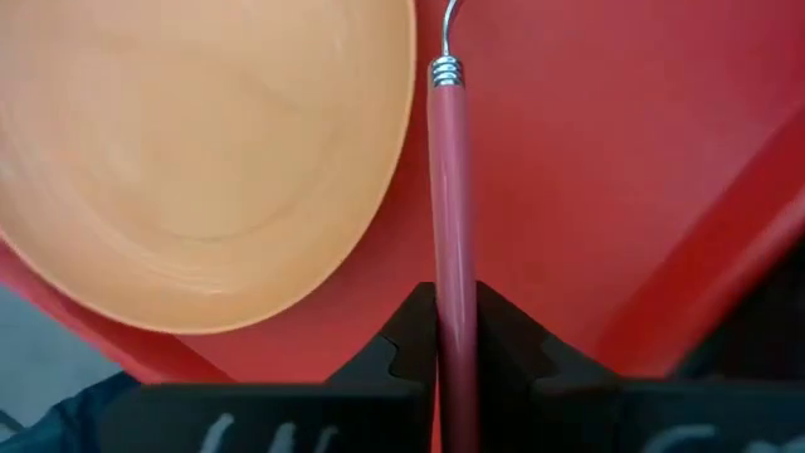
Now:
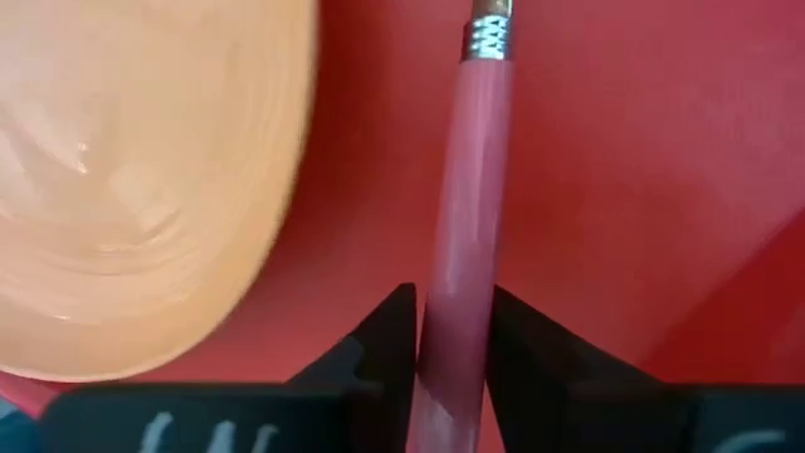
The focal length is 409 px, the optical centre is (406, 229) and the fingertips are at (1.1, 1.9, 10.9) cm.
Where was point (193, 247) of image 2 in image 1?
[287, 241]
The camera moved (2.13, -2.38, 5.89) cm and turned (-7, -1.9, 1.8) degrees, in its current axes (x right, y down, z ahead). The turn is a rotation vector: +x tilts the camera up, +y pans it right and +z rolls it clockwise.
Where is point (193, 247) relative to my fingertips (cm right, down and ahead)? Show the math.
Same point in image 1: (287, 241)
Lens distortion: small
Corrected for the turn = (287, 241) rotated by (7, 1.9, -1.8) degrees = (301, 195)
Disparity in x = 301 - 193 = 108 px
Pixels from centre = 301 - 406 = -105 px
Depth = (focal length * move right - pixels from centre * move ahead) / disparity = (409 * 2.13 - (-105) * 5.89) / 108 = (871.17 - (-618.45)) / 108 = 1489.62 / 108 = 13.8 cm
Right of the camera = (x - centre x) * depth / focal length = (193 - 406) * 13.8 / 409 = -7.2 cm
Down from the camera = (y - centre y) * depth / focal length = (247 - 229) * 13.8 / 409 = 0.6 cm
Offset = (right, down, depth) - fingertips = (-7.2, 0.6, 13.8) - (1.1, 1.9, 10.9) = (-8.3, -1.3, 2.9) cm
Would the fingertips close on that exact spot? no
